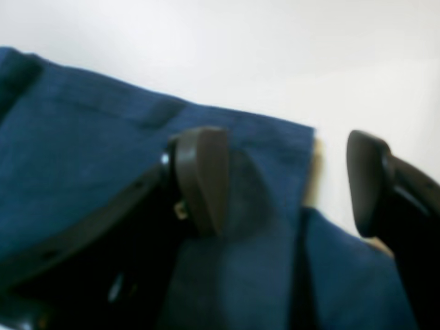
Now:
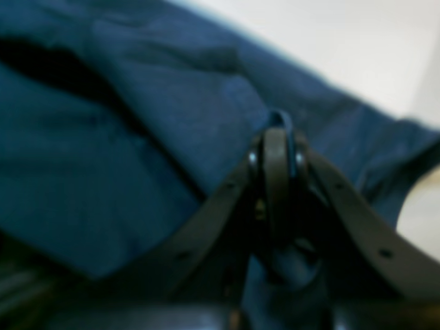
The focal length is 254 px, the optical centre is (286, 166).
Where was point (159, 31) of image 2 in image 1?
out of view
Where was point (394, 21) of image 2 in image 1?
[361, 65]
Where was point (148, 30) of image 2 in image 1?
out of view
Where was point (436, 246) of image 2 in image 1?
out of view
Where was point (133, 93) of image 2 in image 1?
out of view
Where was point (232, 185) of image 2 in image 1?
on the gripper
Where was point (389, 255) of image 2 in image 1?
on the gripper
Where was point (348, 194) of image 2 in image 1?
on the gripper
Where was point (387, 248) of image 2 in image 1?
on the gripper
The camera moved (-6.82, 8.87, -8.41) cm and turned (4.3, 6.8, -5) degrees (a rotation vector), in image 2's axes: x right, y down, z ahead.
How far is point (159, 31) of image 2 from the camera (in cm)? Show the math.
Match in image 1: out of view, so can't triangulate
Estimated depth ≈ 17.1 cm
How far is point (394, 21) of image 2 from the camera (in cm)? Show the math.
Match in image 1: (361, 65)
Lens distortion: small
Corrected for the turn = (361, 65) rotated by (-4.3, -6.8, 5) degrees = (335, 94)
Shift in y = 94 - 21 = 73 px
Pixels from centre = 94 - 166 = -72 px
Depth = (focal length · move down - pixels from centre · move ahead) / shift = (254 · 8.87 - (-72) · (-8.41)) / 73 = (2252.98 - 605.52) / 73 = 1647.46 / 73 = 22.6 cm
